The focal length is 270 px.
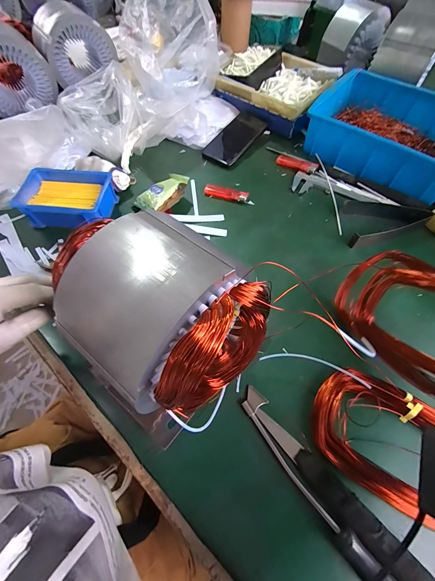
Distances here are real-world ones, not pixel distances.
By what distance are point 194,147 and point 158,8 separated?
242mm

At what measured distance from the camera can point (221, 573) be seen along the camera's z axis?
0.26 metres

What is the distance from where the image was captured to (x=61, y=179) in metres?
0.48

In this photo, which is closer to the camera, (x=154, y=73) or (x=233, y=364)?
(x=233, y=364)

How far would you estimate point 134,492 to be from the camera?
0.41 meters

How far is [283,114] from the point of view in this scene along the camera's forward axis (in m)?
0.56

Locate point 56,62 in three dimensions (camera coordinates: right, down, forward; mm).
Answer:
(-378, -535, 622)

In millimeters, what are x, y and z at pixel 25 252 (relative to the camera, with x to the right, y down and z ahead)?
(-332, -65, 458)

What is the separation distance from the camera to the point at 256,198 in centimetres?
51.2

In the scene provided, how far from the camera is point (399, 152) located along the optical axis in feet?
1.50

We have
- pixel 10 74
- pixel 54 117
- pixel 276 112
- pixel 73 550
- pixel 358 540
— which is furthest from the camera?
pixel 10 74

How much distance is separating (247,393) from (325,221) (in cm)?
33.0

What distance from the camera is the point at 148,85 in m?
0.51

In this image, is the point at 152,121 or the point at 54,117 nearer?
the point at 54,117

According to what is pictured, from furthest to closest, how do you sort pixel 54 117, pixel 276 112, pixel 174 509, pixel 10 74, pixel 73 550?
pixel 10 74
pixel 276 112
pixel 54 117
pixel 174 509
pixel 73 550

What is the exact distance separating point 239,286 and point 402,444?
0.913 feet

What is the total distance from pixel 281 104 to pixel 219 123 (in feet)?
0.46

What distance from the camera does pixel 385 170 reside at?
1.626 ft

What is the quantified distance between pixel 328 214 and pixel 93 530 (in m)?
0.53

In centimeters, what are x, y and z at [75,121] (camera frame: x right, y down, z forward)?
(-28.6, -34.1, 53.6)

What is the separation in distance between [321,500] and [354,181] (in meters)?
0.52

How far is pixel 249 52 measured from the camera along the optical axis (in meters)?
0.63

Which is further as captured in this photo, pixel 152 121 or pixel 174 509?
pixel 152 121
